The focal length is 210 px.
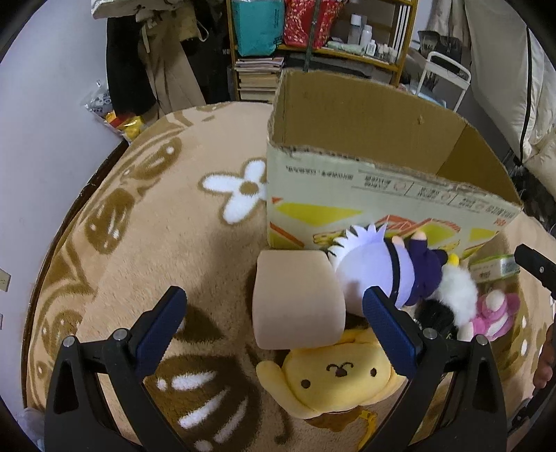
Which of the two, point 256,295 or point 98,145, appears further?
point 98,145

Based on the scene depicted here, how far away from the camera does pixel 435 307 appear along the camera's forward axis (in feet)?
0.44

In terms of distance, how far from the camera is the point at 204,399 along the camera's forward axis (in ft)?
0.41

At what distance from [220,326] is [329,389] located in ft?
0.32

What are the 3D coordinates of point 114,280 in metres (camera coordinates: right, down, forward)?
(-0.172, 0.058, 0.177)

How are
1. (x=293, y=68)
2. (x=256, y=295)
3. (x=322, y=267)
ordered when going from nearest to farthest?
1. (x=256, y=295)
2. (x=322, y=267)
3. (x=293, y=68)

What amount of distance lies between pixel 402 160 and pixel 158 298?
32.9 centimetres

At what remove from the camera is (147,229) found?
20.6cm

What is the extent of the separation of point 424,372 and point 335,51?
0.91m

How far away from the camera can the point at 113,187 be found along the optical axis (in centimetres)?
25.6

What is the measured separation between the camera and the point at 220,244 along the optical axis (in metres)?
0.19

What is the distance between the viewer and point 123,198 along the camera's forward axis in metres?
0.23

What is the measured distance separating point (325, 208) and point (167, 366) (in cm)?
18.0

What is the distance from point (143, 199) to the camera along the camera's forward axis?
0.23 m

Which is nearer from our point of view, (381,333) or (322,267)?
(381,333)

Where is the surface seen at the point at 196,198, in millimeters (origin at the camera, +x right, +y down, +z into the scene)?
(-86, -32, 224)

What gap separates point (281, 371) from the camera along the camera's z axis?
122mm
